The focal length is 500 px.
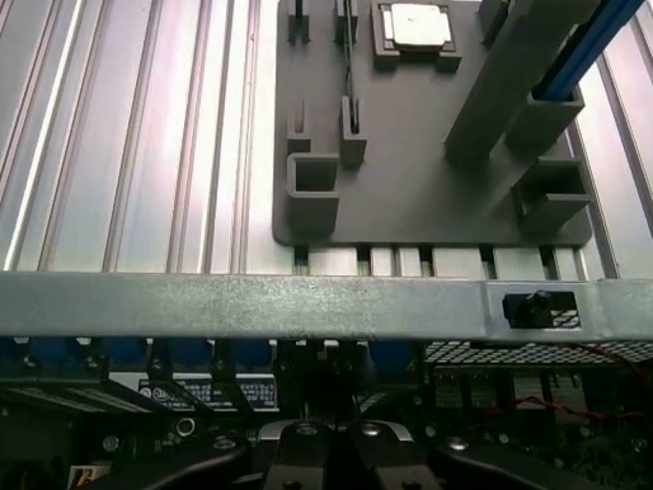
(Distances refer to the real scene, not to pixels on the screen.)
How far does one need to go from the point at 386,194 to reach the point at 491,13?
0.563 ft

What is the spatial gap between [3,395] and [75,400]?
0.097ft

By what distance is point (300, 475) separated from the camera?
3.61 inches

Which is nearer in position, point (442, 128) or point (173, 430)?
point (173, 430)

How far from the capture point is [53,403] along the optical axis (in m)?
0.20

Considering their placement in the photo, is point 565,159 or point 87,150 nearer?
point 565,159

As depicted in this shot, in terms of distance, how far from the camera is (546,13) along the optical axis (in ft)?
0.75

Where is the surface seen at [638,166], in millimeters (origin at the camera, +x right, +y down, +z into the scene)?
(224, -56, 365)

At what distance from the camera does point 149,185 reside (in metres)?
0.33

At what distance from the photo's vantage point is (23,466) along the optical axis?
197mm

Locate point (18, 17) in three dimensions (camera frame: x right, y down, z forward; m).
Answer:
(-0.245, -0.182, 0.381)

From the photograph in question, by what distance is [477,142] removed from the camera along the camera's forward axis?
1.090 feet

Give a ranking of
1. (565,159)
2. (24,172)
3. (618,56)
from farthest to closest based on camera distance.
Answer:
1. (618,56)
2. (24,172)
3. (565,159)

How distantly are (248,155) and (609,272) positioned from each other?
251 mm

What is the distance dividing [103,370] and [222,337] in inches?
2.32

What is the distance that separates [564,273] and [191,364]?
0.851 ft

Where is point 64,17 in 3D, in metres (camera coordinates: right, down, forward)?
(-0.209, -0.182, 0.384)

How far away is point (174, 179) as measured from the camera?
33.2 cm

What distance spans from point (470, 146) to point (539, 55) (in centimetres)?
8.8

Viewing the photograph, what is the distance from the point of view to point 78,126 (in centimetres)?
34.8

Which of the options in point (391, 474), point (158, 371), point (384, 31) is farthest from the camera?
point (384, 31)

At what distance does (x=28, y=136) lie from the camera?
1.113ft

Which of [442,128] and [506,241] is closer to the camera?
[506,241]
